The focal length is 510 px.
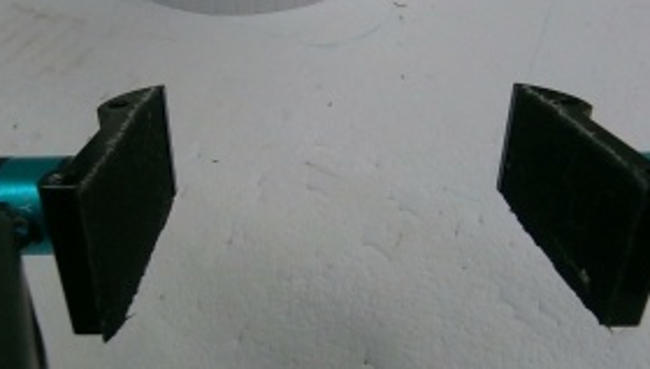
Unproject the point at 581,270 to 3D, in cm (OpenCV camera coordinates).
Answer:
(4.3, 1.4, 8.9)

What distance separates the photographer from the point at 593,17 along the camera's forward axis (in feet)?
0.820

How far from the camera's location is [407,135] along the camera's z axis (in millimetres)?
203

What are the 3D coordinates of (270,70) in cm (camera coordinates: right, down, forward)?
(-2.5, -5.2, 22.5)

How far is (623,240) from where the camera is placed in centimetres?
8.0

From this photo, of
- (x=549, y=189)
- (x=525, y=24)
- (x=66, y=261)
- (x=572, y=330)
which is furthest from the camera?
(x=525, y=24)

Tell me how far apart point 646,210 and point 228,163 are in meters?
0.145

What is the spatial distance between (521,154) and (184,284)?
0.111 metres

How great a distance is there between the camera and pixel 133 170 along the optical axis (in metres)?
0.090

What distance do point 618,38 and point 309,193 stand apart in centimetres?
17.0

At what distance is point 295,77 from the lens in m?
0.223

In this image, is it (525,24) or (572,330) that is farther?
(525,24)

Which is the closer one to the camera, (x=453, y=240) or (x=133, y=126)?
(x=133, y=126)

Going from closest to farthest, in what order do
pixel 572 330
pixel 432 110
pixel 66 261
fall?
pixel 66 261
pixel 572 330
pixel 432 110

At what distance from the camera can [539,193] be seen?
3.92 inches

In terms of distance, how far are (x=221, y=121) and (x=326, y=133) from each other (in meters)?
0.044

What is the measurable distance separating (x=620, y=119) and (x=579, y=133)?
5.68 inches

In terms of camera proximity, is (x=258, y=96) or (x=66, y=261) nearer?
(x=66, y=261)

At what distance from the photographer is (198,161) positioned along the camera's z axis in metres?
0.194

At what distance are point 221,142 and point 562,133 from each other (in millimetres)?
137

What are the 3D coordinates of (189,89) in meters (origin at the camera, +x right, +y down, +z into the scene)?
(-0.060, -0.042, 0.217)

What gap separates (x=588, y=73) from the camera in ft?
0.741

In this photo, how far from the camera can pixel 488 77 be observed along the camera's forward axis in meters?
0.223
